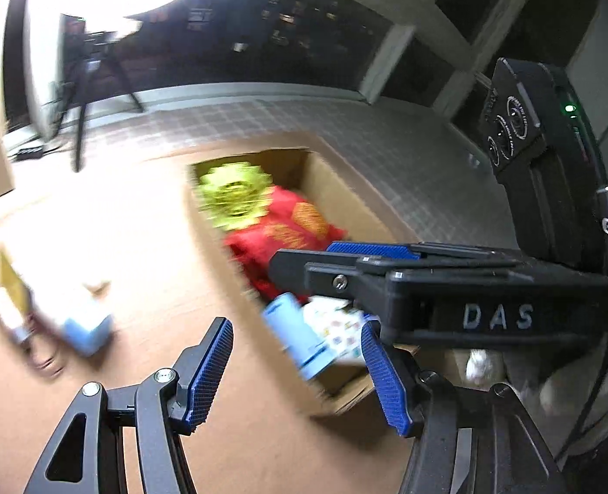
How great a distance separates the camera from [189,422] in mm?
58

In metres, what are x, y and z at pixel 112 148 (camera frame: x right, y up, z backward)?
(-0.308, 0.163, -0.331)

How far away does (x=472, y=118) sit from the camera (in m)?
1.199

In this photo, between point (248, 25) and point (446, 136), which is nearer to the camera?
point (248, 25)

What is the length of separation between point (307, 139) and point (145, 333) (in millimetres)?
457

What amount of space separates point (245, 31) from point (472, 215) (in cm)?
74.3

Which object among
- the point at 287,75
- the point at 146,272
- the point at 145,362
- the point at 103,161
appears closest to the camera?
the point at 145,362

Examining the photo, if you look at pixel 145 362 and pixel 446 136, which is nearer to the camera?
pixel 145 362

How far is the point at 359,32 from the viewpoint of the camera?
613 millimetres

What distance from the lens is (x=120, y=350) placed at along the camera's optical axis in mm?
190

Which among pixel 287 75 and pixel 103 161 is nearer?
pixel 103 161

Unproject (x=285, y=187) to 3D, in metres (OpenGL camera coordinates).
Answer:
(-0.028, 0.088, -0.386)

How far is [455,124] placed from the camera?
4.247 ft

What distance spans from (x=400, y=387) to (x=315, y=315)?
0.168 meters

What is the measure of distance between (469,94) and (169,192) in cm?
161.9

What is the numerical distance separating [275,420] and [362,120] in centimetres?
76.9

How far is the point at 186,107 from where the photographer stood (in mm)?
463

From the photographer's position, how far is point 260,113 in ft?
1.747

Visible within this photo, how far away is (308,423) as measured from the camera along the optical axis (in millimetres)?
214

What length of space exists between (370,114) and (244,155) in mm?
661

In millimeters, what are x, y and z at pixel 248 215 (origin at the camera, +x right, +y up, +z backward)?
(-56, 31, -263)

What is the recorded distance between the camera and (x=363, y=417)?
9.18 inches

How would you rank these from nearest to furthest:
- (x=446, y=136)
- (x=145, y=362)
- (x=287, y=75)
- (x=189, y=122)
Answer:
(x=145, y=362) < (x=189, y=122) < (x=287, y=75) < (x=446, y=136)
